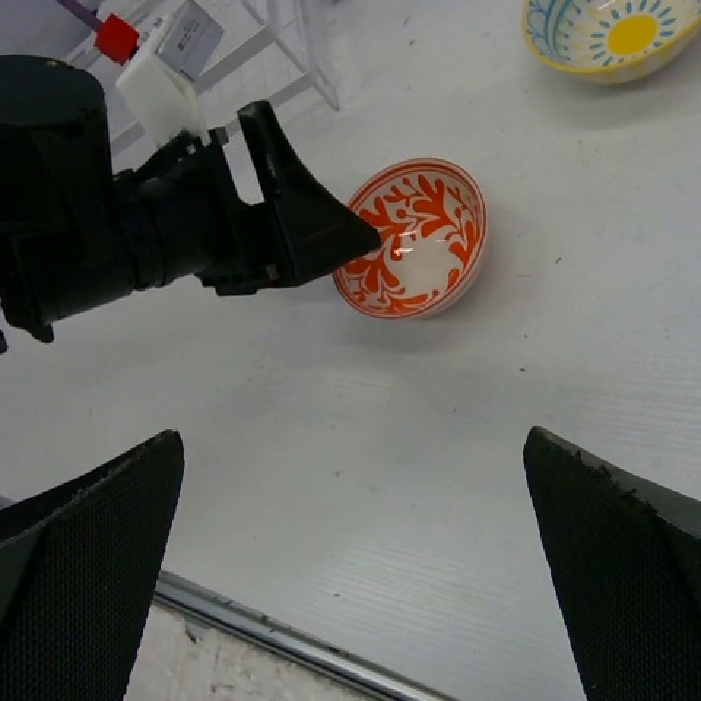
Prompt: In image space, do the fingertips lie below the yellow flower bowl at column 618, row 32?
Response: yes

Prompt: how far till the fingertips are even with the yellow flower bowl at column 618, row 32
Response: 0.338 m

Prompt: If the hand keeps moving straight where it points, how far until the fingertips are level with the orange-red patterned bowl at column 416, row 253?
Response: 0.246 m

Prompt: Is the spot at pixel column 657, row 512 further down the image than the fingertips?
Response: yes

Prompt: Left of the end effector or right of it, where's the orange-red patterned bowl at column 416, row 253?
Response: right

